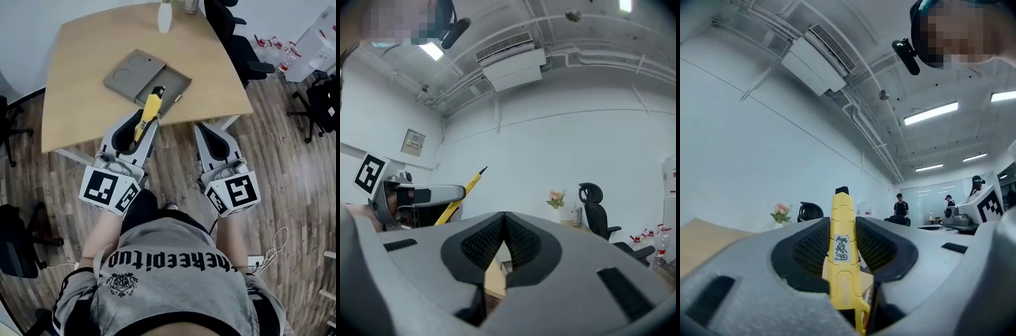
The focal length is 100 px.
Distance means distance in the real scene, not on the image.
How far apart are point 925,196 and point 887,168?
226.8 cm

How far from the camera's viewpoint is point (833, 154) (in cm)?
182.1

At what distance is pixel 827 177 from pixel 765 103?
1.373 meters

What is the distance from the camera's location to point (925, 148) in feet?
12.574

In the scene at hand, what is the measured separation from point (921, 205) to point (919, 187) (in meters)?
0.858

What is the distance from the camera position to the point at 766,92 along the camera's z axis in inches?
36.18

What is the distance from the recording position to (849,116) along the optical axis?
182.7cm

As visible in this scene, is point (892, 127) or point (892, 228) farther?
point (892, 127)

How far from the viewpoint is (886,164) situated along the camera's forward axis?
3.428 m

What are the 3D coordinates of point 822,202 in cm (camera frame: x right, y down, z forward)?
(-36.7, 51.2, 141.6)

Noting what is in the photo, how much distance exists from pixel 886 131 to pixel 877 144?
109.8cm

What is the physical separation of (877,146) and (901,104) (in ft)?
4.310

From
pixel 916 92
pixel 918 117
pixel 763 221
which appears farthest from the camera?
pixel 916 92

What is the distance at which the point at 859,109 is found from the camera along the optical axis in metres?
1.725

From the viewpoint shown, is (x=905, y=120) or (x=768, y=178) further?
(x=905, y=120)

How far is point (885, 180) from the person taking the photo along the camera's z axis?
4.152 m

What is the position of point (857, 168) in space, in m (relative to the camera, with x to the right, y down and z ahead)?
(0.235, 0.008, 2.431)

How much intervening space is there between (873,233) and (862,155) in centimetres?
279.1

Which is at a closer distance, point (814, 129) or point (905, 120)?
point (814, 129)

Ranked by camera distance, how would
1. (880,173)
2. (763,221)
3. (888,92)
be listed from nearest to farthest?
(763,221) < (888,92) < (880,173)

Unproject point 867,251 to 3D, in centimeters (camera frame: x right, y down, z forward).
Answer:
(1.8, 7.1, 7.1)

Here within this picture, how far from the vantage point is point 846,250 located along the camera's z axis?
0.081 metres

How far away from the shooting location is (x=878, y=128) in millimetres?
2536
